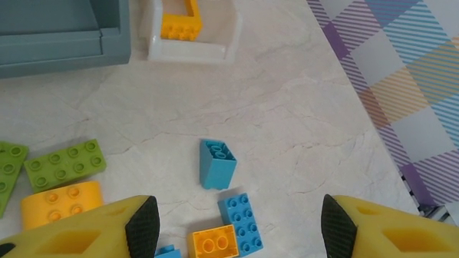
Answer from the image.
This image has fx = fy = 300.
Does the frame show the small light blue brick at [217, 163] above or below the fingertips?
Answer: Above
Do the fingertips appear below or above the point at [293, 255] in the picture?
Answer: Above
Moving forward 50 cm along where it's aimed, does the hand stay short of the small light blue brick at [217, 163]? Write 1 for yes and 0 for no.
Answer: 0
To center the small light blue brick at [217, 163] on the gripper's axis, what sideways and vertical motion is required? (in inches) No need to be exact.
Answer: Left by 1 in, down by 6 in
